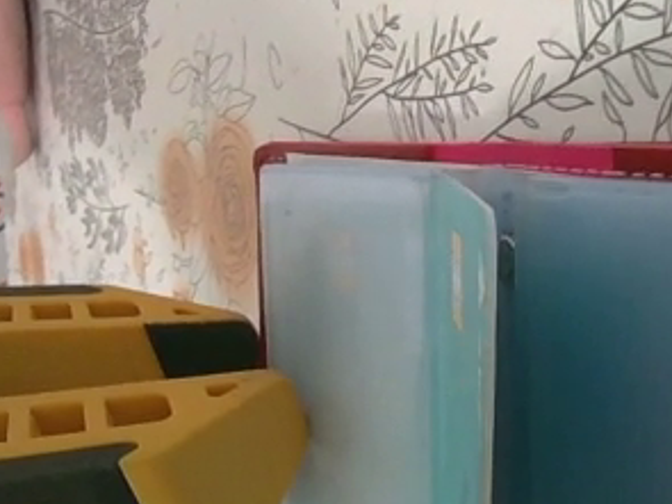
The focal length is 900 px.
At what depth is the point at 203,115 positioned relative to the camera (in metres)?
0.243

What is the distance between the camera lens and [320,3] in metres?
0.178

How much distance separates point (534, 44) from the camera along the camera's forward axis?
0.395ft

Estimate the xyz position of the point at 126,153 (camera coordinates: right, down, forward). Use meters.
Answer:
(-0.068, -0.032, 0.312)

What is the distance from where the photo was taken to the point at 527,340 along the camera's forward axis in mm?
117

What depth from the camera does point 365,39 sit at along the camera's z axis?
0.533 feet

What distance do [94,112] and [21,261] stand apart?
0.669 feet

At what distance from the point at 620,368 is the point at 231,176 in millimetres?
143

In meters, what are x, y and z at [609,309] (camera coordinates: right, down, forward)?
(0.032, 0.007, 0.102)

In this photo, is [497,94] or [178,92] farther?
[178,92]

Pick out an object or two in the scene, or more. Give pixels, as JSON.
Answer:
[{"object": "teal credit card", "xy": [461, 372]}]

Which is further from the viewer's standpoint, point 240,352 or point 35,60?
point 35,60

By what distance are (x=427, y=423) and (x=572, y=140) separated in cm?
4.6

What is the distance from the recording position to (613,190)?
0.329 feet

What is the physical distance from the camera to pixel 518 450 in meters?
0.119

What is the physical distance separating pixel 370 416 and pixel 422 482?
1.8cm

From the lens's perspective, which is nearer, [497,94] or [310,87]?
[497,94]

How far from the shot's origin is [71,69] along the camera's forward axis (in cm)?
37.8
